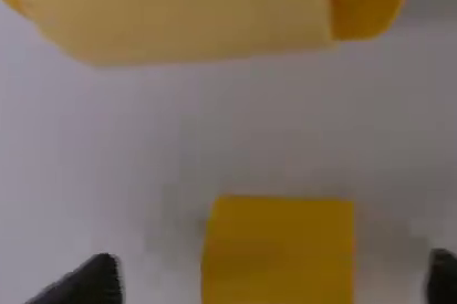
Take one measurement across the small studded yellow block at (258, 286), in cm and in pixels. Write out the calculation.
Physical span ≈ 2.9 cm
Opposite edges: (201, 286), (353, 286)
Span in pixels = 353 - 201 = 152 px
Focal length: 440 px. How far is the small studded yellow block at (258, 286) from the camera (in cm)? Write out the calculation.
Depth = focal length × physical span / span in pixels = 440 × 2.9 / 152 = 8.4 cm
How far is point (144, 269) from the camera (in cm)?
11.9
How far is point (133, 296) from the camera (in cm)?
12.5
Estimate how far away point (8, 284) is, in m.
0.133
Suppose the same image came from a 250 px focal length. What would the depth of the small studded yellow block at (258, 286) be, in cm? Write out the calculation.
Depth = focal length × physical span / span in pixels = 250 × 2.9 / 152 = 4.8 cm
